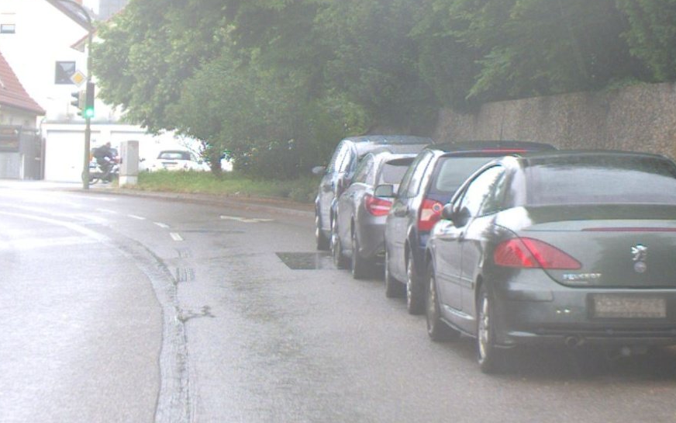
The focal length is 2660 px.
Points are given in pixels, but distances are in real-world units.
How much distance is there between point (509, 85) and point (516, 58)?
1.48 ft

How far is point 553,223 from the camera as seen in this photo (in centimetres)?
1645

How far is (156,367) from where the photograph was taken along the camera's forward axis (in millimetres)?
17488

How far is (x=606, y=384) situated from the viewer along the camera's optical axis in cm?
1646

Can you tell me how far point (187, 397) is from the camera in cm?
1545

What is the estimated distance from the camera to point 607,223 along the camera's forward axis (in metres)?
16.5

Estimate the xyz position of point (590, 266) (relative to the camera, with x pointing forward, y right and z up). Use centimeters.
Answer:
(1636, 154, -33)

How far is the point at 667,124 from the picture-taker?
113ft

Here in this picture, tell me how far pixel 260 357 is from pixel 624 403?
149 inches

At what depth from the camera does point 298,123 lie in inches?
2950

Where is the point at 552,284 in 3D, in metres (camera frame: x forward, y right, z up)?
(16.33, 1.31, -0.44)

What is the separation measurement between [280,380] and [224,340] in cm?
331

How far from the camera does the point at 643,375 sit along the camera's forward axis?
17063 mm

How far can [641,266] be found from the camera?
16277 mm

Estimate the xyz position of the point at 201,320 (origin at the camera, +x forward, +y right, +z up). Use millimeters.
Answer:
(21481, -1098, -877)
